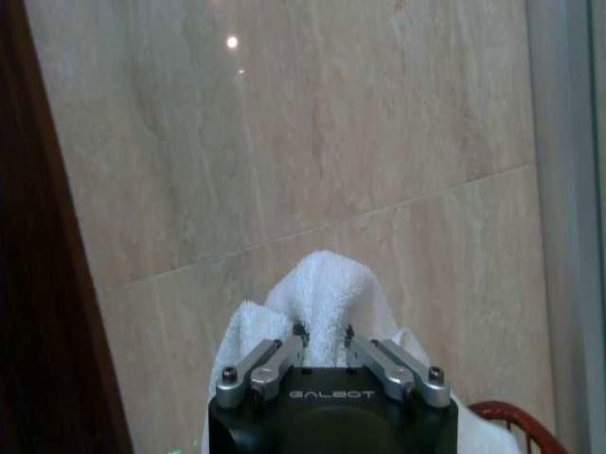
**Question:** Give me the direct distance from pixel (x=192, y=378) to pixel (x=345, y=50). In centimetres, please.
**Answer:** around 37.1 centimetres

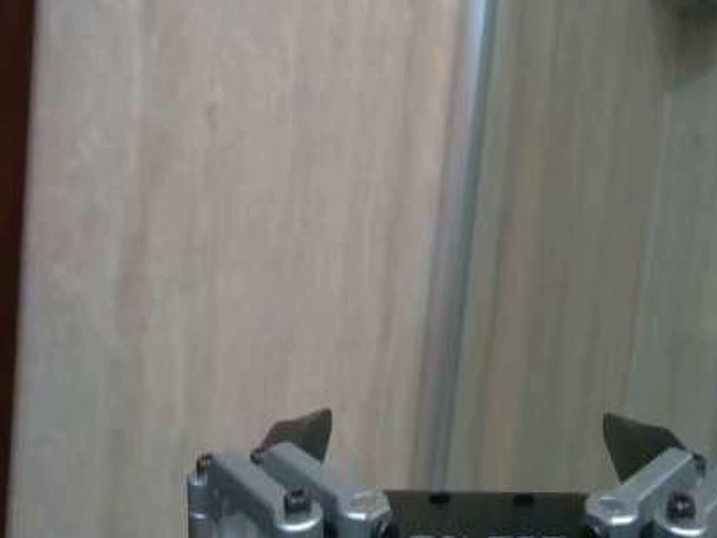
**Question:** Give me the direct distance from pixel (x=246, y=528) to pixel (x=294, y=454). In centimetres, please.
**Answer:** around 2.1 centimetres

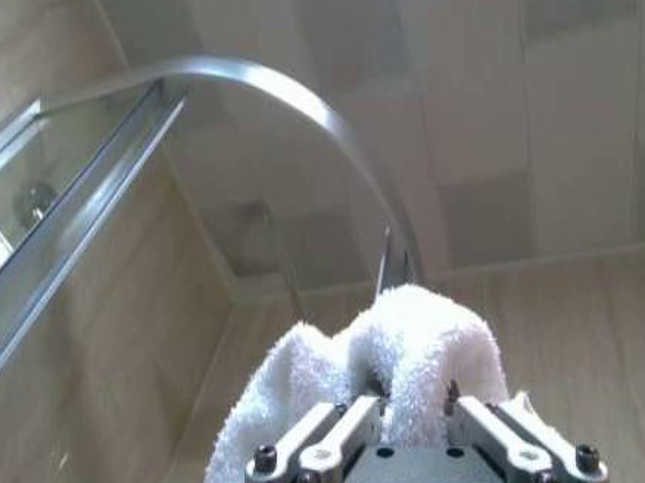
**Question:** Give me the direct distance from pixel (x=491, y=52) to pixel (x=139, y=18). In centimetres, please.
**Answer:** around 101.9 centimetres

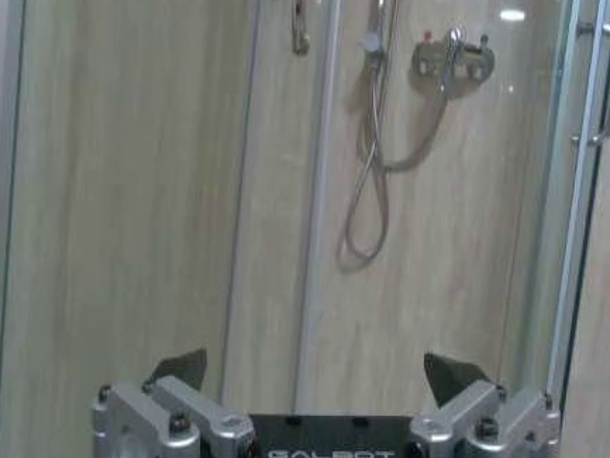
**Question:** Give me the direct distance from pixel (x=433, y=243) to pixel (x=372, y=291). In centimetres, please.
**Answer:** around 18.5 centimetres

